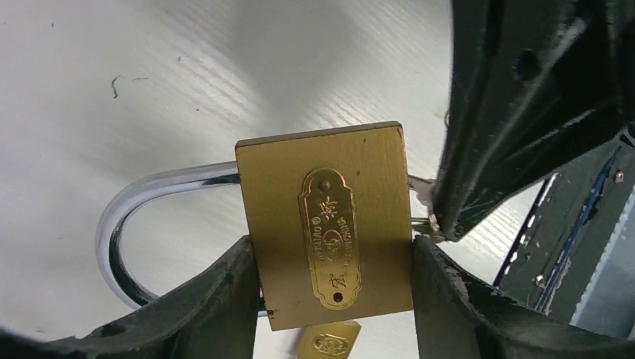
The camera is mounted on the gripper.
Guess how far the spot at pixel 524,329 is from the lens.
2.7 inches.
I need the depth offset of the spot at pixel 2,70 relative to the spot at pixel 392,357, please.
-4.7 inches.
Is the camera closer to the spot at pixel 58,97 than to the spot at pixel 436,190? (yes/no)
No.
